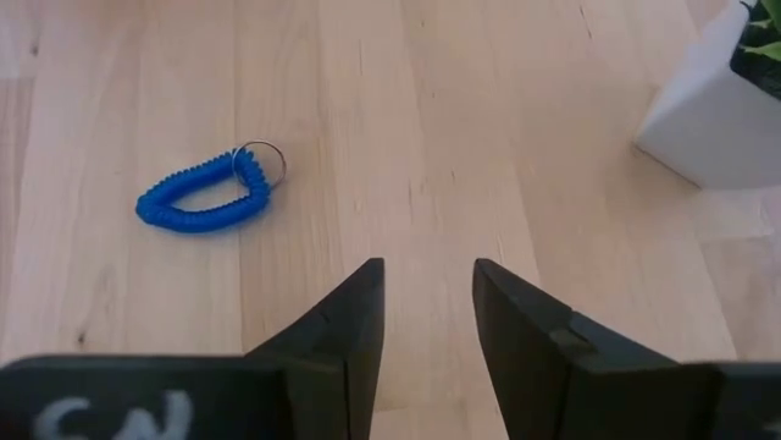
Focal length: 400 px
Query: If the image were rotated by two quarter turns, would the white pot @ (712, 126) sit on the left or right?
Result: left
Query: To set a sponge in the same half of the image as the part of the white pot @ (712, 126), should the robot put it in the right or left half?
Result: right
